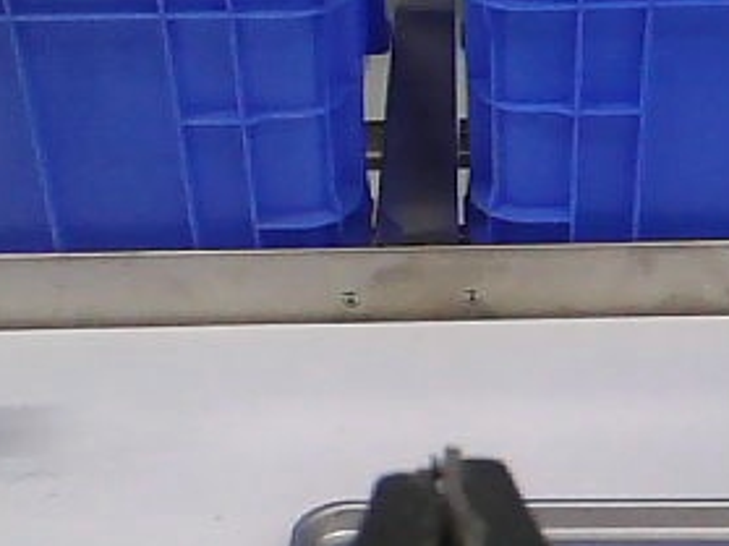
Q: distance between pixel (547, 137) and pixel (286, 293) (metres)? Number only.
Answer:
0.140
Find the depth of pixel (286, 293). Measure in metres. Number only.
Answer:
0.594
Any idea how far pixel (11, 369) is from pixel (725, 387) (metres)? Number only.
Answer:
0.303
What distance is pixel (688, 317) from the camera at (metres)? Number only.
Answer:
0.580
